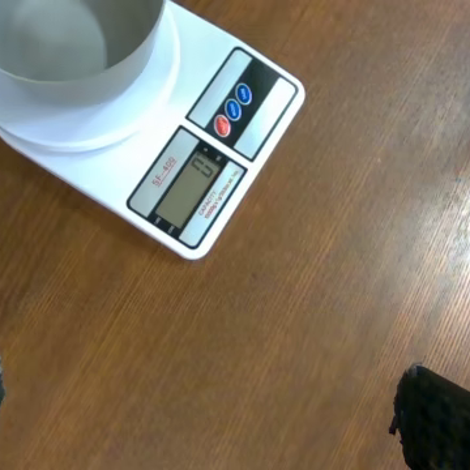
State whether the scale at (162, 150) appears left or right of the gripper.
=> Left.
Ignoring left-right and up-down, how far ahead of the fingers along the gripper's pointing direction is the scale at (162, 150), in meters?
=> Approximately 0.212m.
